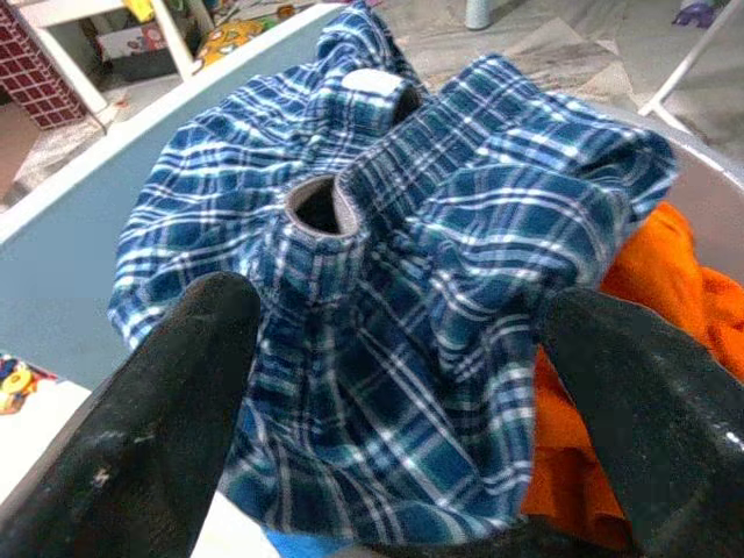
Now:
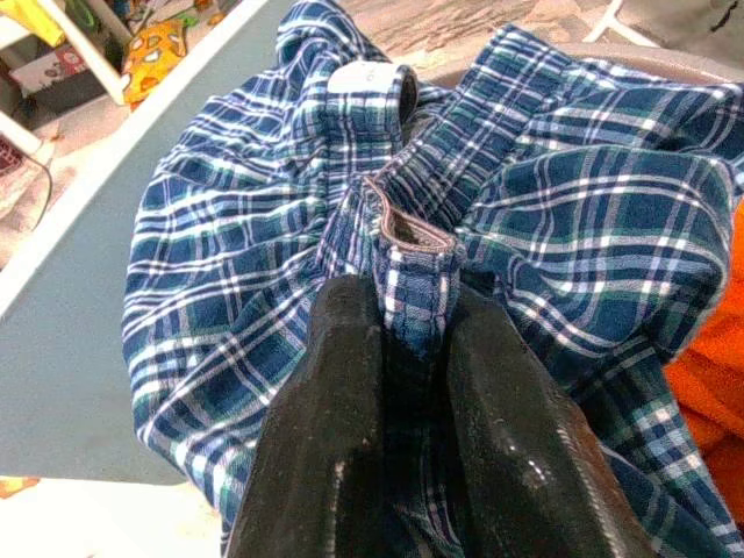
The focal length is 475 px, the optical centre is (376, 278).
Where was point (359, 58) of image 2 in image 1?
[380, 68]
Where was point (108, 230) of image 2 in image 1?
[138, 172]
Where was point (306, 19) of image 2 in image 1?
[345, 26]
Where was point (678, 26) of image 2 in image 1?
[723, 125]
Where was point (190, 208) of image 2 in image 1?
[202, 152]
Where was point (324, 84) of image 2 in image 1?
[340, 78]
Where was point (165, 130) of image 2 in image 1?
[210, 100]
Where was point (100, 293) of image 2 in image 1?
[117, 224]
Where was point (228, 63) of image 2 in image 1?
[279, 57]
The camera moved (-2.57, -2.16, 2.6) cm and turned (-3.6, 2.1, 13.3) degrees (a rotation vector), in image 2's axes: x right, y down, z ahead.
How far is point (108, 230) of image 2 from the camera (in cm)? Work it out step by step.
Match in image 1: (138, 172)
Lens distortion: small
Without the rotation = (138, 172) rotated by (3.6, -2.1, -13.3) degrees = (90, 200)
Parallax in y = 200 - 230 = -30 px
Pixels from centre = 200 - 278 = -78 px
Depth = (focal length * move down - pixels from centre * move ahead) / parallax = (475 * (-2.16) - (-78) * 2.6) / (-30) = (-1026 - (-202.8)) / (-30) = -823.2 / (-30) = 27.4 cm
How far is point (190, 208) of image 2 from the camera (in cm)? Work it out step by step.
Match in image 1: (202, 152)
Lens distortion: small
Without the rotation = (202, 152) rotated by (3.6, -2.1, -13.3) degrees = (150, 165)
Parallax in y = 165 - 208 = -43 px
Pixels from centre = 165 - 278 = -113 px
Depth = (focal length * move down - pixels from centre * move ahead) / parallax = (475 * (-2.16) - (-113) * 2.6) / (-43) = (-1026 - (-293.8)) / (-43) = -732.2 / (-43) = 17.0 cm
